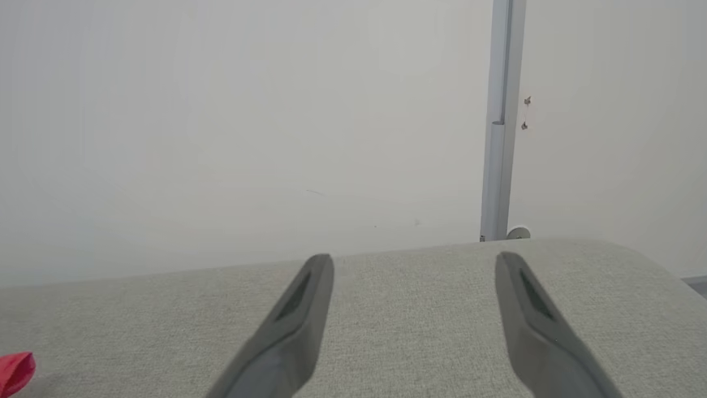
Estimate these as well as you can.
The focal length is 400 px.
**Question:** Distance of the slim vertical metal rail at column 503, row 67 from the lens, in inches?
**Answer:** 21.7 in

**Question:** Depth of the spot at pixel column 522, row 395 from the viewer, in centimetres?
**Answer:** 25.1 cm

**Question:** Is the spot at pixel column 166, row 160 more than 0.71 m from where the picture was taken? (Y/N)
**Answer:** N

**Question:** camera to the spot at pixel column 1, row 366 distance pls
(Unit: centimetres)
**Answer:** 25.2 cm

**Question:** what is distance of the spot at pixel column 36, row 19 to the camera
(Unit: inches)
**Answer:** 19.0 in

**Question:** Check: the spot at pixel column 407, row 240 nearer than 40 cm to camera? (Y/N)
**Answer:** N

